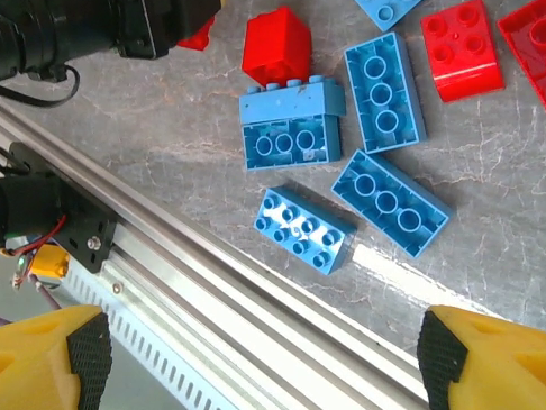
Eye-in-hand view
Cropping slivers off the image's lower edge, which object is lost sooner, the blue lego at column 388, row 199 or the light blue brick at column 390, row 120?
the blue lego
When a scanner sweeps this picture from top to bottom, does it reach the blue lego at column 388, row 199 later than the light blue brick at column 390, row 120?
yes
